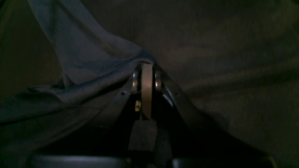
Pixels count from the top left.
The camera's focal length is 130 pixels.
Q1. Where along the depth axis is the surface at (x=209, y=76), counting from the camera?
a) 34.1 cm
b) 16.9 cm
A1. b

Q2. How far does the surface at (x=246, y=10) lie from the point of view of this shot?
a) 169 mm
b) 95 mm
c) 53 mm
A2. a

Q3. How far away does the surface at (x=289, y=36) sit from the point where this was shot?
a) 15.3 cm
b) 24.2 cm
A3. a

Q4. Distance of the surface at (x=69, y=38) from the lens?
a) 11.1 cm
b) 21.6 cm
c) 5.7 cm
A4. b

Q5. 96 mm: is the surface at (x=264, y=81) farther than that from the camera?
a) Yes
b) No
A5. a

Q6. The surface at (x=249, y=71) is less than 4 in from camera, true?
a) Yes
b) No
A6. b

